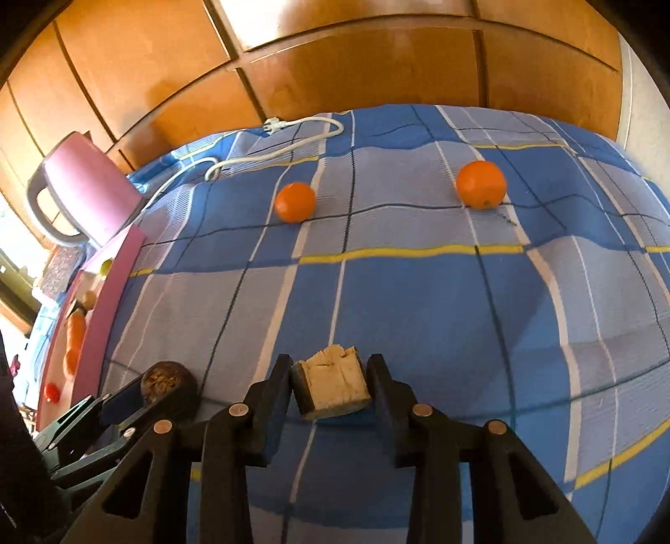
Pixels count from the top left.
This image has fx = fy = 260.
[request] Please tell me the depth of the spot at pixel (335, 377) as seen from the camera. Use m. Digits only.
[reply] 0.097
[request] How far is the spot at pixel (222, 388) from me, looking through this camera, in m? Digits only.
[reply] 0.138
[request] Is the spot at pixel (338, 476) less than 0.2 meters from the camera? Yes or no?
[reply] yes
[request] I need to know if the spot at pixel (331, 103) is closer than 0.2 meters to the camera. Yes or no?
[reply] no
[request] does the spot at pixel (137, 317) sit closer to the lens than the spot at pixel (161, 407) does
Yes or no?
[reply] no
[request] Distance of the spot at pixel (355, 271) from the lens, in m? Digits only.
[reply] 0.164
